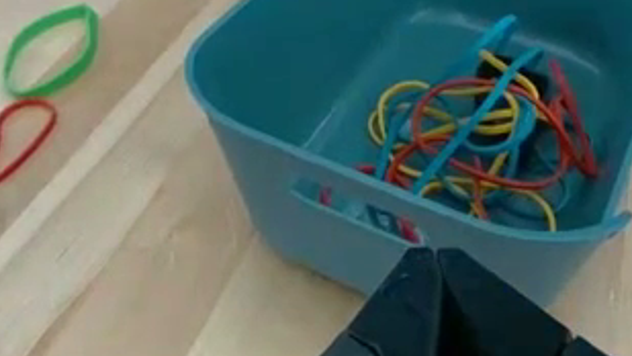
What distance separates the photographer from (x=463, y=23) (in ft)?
1.13

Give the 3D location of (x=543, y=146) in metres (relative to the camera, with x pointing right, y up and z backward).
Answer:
(0.097, 0.013, -0.277)

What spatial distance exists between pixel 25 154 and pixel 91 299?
0.09 metres

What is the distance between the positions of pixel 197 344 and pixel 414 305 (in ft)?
0.55

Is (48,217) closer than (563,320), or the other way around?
(563,320)

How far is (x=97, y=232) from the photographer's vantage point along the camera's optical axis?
0.27 metres

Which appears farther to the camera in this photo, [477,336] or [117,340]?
[117,340]

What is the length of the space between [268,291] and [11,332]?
91 millimetres

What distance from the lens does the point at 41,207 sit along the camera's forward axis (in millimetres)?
278

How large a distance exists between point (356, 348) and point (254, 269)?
0.19m

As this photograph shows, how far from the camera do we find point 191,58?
0.21 metres

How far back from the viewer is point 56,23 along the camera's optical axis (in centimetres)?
36.4

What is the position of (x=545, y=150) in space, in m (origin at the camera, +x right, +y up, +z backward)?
(0.098, 0.012, -0.276)

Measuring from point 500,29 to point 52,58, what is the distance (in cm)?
22.6

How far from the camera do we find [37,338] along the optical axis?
0.782 feet

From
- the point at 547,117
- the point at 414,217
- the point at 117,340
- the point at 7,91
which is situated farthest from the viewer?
the point at 7,91

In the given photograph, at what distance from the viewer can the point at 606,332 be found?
0.23 meters

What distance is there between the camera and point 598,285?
9.74 inches

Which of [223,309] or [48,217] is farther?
[48,217]

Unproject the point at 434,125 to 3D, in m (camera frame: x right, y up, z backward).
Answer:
(0.054, 0.024, -0.297)

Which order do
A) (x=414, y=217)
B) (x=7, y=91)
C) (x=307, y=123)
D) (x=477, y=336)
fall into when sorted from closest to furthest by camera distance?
1. (x=477, y=336)
2. (x=414, y=217)
3. (x=307, y=123)
4. (x=7, y=91)

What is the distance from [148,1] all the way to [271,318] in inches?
8.56

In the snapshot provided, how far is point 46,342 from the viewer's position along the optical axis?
9.33 inches
